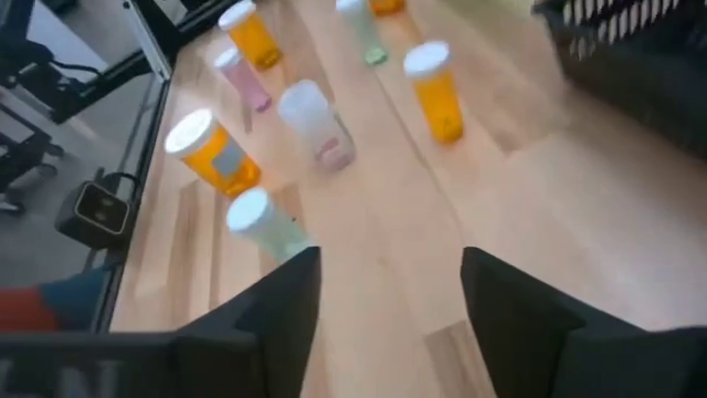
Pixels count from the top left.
what's the side-to-side gap from the fingers to the black basket at (630, 61)
Centering the tool tip on the black basket at (630, 61) calls for a sideways translation of 120 millimeters right.
Along the approach axis, how far is the black basket at (630, 61) ahead of the jaws?
In the pointing direction, the distance still to close between the jaws and the black basket at (630, 61) is 88 millimeters.
